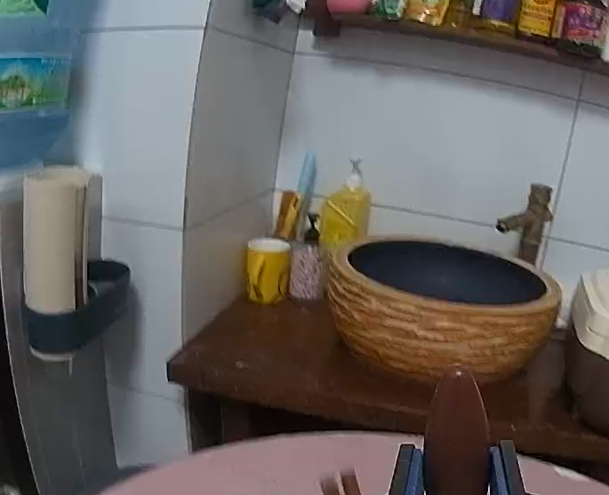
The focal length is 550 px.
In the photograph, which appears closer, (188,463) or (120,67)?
(188,463)

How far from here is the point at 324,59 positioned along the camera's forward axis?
110.7 centimetres

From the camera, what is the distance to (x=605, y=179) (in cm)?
99.5

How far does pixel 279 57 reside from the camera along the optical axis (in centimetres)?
105.0

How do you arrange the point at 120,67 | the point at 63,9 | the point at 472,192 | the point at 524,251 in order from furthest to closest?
the point at 472,192, the point at 524,251, the point at 120,67, the point at 63,9

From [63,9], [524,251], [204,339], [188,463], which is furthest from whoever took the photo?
[524,251]

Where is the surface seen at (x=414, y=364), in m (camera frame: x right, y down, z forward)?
(0.155, 0.167, 0.754)

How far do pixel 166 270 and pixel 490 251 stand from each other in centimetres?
59.2

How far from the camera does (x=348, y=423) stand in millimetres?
749

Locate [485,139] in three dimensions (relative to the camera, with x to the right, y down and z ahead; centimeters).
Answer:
(35.7, -22.6, 105.1)

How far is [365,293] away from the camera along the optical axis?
76.7cm

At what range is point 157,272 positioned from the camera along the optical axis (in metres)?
0.857

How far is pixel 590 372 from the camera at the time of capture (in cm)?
65.3

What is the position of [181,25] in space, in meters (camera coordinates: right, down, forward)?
(-0.198, -0.327, 0.754)

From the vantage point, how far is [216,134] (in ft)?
2.852

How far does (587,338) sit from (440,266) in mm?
386

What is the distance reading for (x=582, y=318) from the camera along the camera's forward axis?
69.6cm

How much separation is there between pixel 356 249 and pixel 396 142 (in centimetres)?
28.1

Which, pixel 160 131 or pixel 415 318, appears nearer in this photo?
pixel 415 318

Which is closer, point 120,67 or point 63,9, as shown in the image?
point 63,9

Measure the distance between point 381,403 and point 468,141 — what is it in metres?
0.590

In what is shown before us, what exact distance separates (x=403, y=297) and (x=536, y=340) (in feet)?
0.726

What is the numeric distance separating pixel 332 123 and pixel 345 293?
1.518 feet
